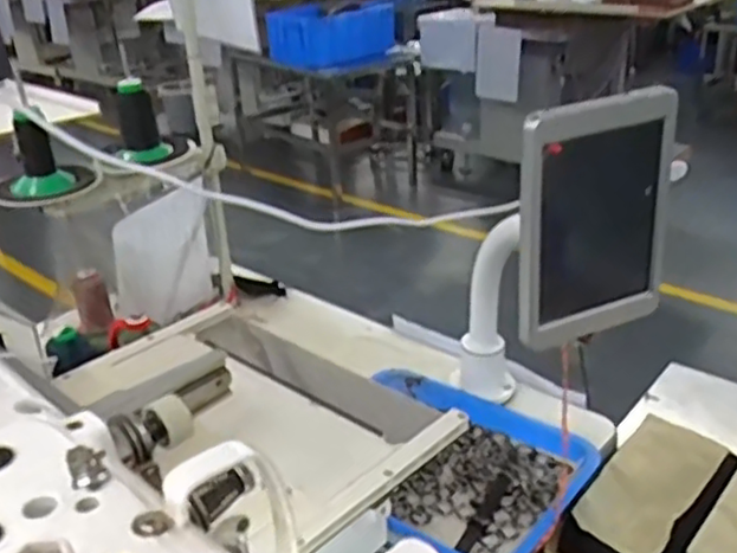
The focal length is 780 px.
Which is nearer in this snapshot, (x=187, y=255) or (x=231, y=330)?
(x=231, y=330)

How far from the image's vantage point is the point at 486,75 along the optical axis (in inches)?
110.72

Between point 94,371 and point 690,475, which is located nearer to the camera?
point 94,371

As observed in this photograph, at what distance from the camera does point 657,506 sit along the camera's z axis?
819 millimetres

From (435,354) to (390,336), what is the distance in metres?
0.068

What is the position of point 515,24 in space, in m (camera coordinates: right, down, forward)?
(0.453, -0.778, 2.413)

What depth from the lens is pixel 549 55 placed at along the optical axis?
8.221 feet

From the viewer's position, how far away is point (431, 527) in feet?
2.404

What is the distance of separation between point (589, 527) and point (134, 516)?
0.637 metres

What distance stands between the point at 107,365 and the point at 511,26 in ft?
6.560

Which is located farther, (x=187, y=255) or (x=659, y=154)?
(x=187, y=255)

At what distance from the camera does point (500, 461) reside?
2.632 ft

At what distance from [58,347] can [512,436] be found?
0.529 metres

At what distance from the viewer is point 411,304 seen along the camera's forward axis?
7.992 feet

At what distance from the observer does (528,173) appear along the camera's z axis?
614 millimetres

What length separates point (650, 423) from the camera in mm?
896

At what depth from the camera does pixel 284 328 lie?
3.466 feet

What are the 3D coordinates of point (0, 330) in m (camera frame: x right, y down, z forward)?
(-0.345, 0.051, 0.724)

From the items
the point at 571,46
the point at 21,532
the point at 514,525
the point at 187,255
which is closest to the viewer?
the point at 21,532

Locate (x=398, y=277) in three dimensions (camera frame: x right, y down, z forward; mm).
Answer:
(95, 4, 2514)

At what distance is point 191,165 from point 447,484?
51.0cm

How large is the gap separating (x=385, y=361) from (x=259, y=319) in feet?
0.660

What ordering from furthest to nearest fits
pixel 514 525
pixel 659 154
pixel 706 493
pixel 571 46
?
pixel 571 46 → pixel 706 493 → pixel 514 525 → pixel 659 154
